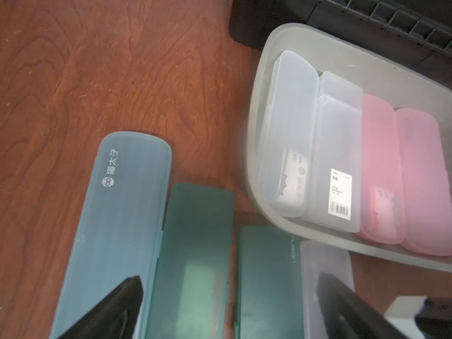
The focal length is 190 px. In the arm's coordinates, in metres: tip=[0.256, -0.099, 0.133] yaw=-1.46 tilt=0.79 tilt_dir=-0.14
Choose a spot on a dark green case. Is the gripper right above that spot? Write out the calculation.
Dark green case: at (270, 300)
Going straight down, the gripper lands at: (207, 259)
Offset right in the image ≈ 0.064 m
Offset up in the image ≈ -0.038 m
Image right, in the arm's axes = (cos(yaw), sin(yaw)) = (cos(-1.46), sin(-1.46)) = (0.111, -0.994)
Image up, in the arm's axes = (-sin(yaw), cos(yaw)) = (0.994, 0.111)
Move = offset right × image right + offset up × image up = 0.064 × (0.111, -0.994) + (-0.038) × (0.994, 0.111) = (-0.031, -0.068) m
Target = tip + move = (0.256, -0.099) + (-0.031, -0.068) = (0.225, -0.167) m
Length of the move = √((-0.031)² + (-0.068)²) = 0.075 m
Lined up (within 0.02 m)? 0.075 ≥ 0.02, so no
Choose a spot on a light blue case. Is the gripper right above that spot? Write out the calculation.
Light blue case: at (115, 249)
Going straight down, the gripper lands at: (207, 259)
Offset right in the image ≈ -0.086 m
Offset up in the image ≈ 0.010 m
Image right, in the arm's axes = (cos(yaw), sin(yaw)) = (cos(-1.46), sin(-1.46)) = (0.111, -0.994)
Image up, in the arm's axes = (-sin(yaw), cos(yaw)) = (0.994, 0.111)
Move = offset right × image right + offset up × image up = -0.086 × (0.111, -0.994) + 0.010 × (0.994, 0.111) = (0.000, 0.087) m
Target = tip + move = (0.256, -0.099) + (0.000, 0.087) = (0.256, -0.012) m
Length of the move = √(0.000² + 0.087²) = 0.087 m
Lined up (within 0.02 m)? 0.087 ≥ 0.02, so no
